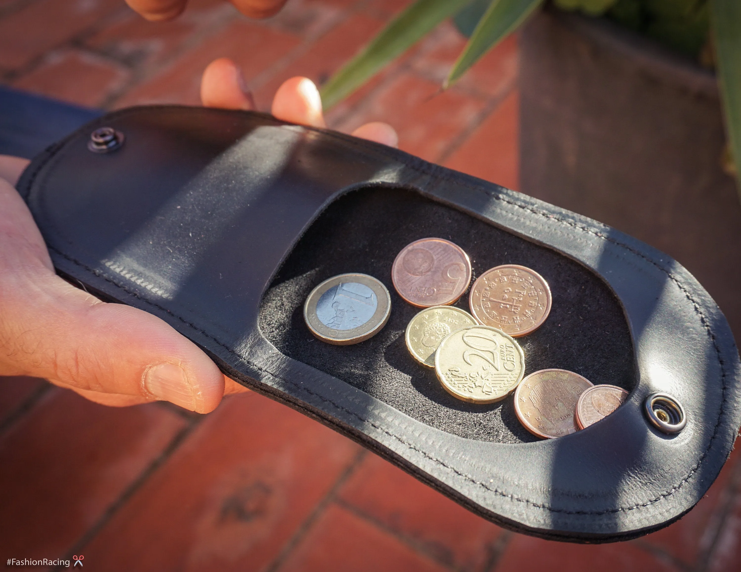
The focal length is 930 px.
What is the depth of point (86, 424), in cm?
34.5
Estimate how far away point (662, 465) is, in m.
0.211
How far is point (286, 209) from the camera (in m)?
0.249
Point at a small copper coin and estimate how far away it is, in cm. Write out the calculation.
Location: (510, 299)
Opposite edges: (470, 293), (550, 305)
Span in pixels = √((550 - 470)² + (305 - 293)²) = 81 px
Real span ≈ 2.1 cm
Depth = focal length × real span / span in pixels = 930 × 2.1 / 81 = 24.1 cm
